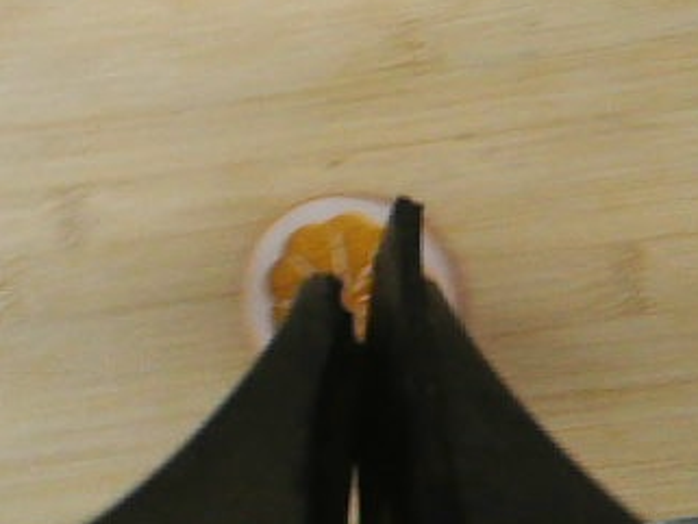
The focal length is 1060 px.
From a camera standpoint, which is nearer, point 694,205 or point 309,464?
point 309,464

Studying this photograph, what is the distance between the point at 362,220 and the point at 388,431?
191 millimetres

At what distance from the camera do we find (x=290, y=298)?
0.966 feet

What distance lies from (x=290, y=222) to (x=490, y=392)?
0.21 metres

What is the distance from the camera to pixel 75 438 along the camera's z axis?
29.9 centimetres

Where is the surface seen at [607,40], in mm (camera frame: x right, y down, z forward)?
(75, -64, 301)

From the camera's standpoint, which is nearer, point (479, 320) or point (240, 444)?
point (240, 444)

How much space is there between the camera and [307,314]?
0.372ft

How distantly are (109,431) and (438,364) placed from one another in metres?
0.22

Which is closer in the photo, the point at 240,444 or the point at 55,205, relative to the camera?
the point at 240,444

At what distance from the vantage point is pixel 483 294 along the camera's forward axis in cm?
29.7

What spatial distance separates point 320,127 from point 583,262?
0.272ft

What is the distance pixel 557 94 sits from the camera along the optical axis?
30.0 centimetres

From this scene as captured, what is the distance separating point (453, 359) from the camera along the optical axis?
0.10 m

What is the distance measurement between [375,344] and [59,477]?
195mm

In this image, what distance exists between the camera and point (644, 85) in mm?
299

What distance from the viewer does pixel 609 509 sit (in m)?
0.08

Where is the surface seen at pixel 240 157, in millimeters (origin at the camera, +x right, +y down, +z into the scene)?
(-31, -30, 303)

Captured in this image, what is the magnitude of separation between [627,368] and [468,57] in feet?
0.32

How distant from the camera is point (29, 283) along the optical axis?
0.993 ft

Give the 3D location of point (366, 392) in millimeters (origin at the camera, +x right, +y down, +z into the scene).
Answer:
(2, 15, 128)
